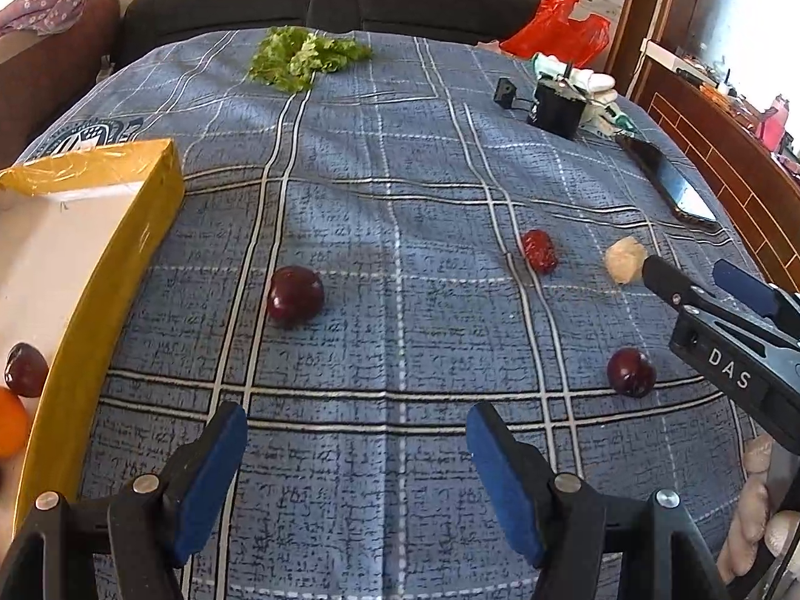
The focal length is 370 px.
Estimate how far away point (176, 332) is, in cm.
17.2
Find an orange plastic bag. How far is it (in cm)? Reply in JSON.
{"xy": [552, 32], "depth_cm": 75.3}
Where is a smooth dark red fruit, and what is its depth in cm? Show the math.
Location: (296, 295)
Edges: (267, 296), (324, 296)
Size in pixels = 324 - 267 = 57 px
Actual size ≈ 2.6 cm
Distance from the camera = focal length · actual size / size in pixels = 370 · 2.6 / 57 = 16.9 cm
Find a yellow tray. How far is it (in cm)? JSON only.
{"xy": [43, 257], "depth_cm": 19.4}
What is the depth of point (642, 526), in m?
0.05
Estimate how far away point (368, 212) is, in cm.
21.9
